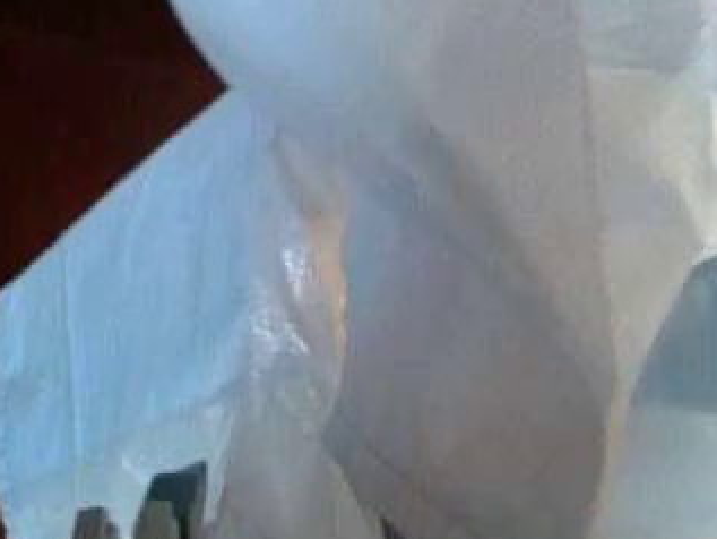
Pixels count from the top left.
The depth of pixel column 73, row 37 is 70.9 centimetres.
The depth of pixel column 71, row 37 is 70.7 centimetres.
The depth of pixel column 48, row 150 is 68.2 centimetres.
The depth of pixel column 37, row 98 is 67.4 centimetres.
